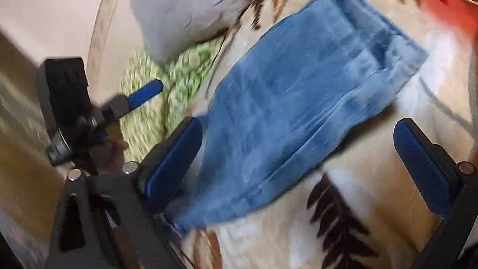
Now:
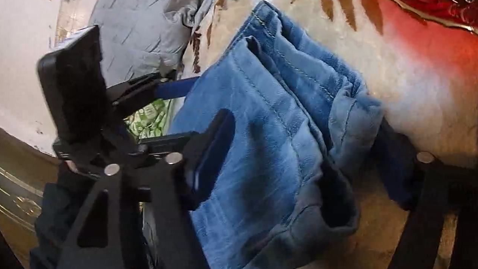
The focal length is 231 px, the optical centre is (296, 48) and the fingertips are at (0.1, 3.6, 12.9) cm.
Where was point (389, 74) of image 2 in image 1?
[421, 31]
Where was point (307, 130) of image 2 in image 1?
[367, 53]
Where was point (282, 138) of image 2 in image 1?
[346, 59]
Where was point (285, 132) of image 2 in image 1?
[349, 55]
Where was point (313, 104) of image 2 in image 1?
[368, 45]
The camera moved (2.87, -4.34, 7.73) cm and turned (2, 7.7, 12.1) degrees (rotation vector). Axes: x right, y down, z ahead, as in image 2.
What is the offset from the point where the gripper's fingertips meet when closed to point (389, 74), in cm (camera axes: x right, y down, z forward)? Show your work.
Match in image 1: (421, 31)
Lens distortion: too large to triangulate
Estimated depth: about 11.6 cm
Right of the camera: about 5.0 cm
Down from the camera: about 1.4 cm
Offset = (right, down, depth) - fingertips = (5.0, 1.4, 11.6) - (0.1, 3.6, 12.9) = (4.9, -2.2, -1.3) cm
Would closing now pinch that exact spot? no
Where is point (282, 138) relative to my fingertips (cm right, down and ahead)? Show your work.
Match in image 1: (346, 59)
Lens distortion: too large to triangulate
Estimated depth: about 11.9 cm
Right of the camera: about -0.7 cm
Down from the camera: about 4.9 cm
Offset = (right, down, depth) - fingertips = (-0.7, 4.9, 11.9) - (0.1, 3.6, 12.9) = (-0.8, 1.3, -1.0) cm
Would closing now pinch that exact spot? yes
